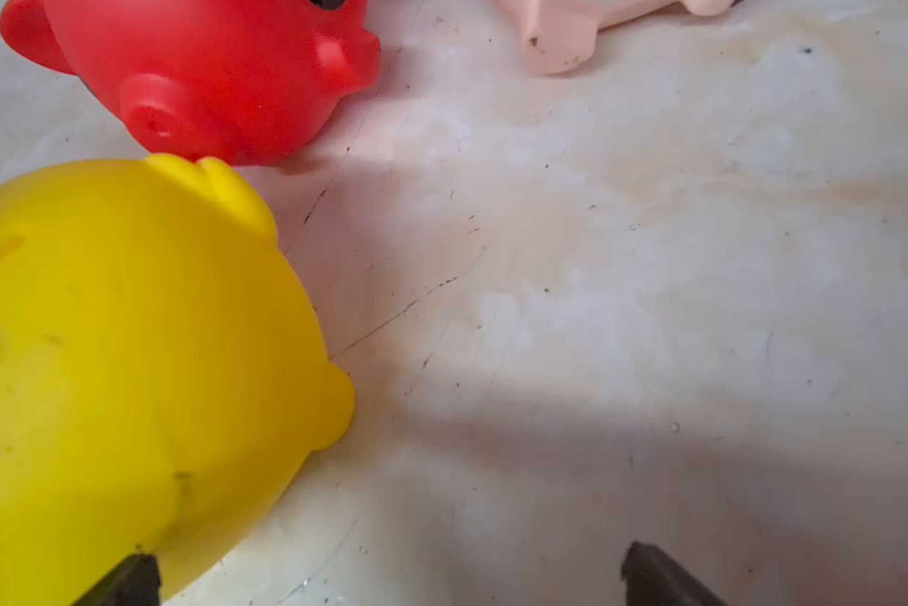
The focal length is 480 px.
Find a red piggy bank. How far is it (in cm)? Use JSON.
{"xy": [197, 0], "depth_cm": 13.8}
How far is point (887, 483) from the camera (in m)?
0.12
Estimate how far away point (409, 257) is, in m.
0.18
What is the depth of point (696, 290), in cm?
14.4
